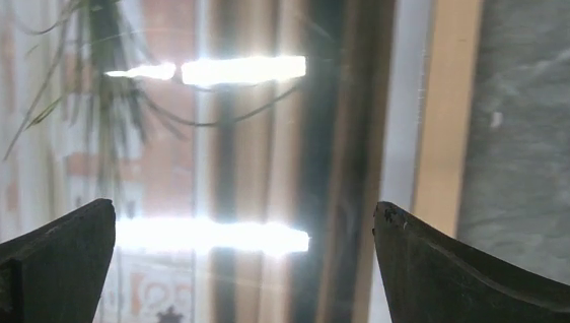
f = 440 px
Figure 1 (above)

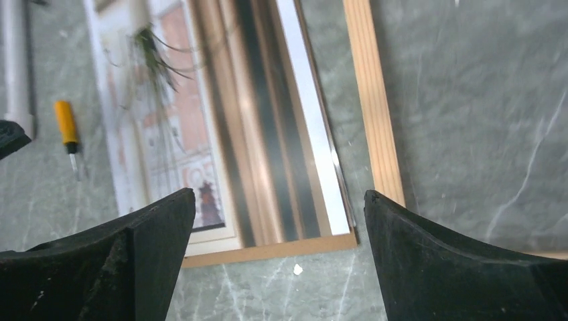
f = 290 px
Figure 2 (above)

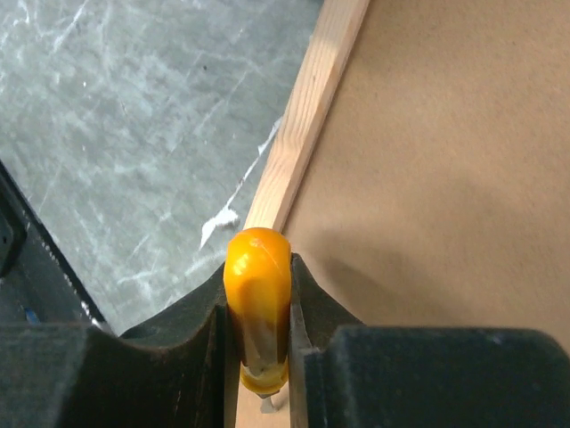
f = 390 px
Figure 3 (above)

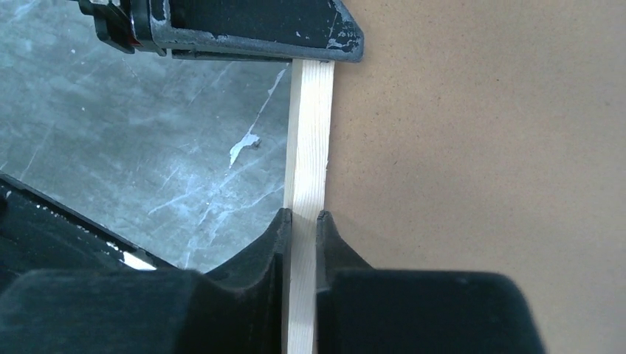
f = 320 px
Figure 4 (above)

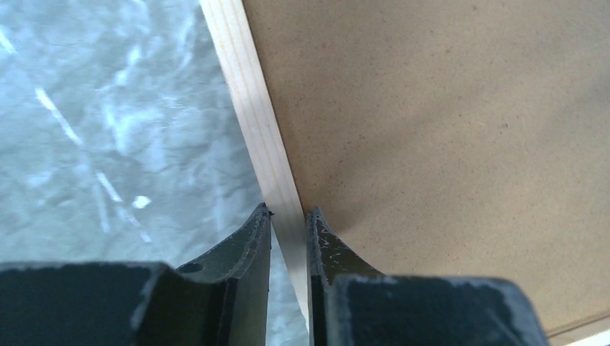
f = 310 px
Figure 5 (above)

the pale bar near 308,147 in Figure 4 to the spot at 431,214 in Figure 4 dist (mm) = 95
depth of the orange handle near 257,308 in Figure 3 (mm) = 94
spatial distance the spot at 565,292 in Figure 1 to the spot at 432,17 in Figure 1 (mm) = 164
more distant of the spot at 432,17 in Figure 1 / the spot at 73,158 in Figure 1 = spot at 73,158 in Figure 1
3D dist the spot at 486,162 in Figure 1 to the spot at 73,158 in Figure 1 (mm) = 260
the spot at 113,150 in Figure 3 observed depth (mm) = 254
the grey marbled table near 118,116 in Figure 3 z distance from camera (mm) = 249
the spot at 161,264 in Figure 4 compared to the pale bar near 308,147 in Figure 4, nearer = pale bar near 308,147 in Figure 4
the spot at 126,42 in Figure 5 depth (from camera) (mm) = 126
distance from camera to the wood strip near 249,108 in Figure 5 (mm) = 134
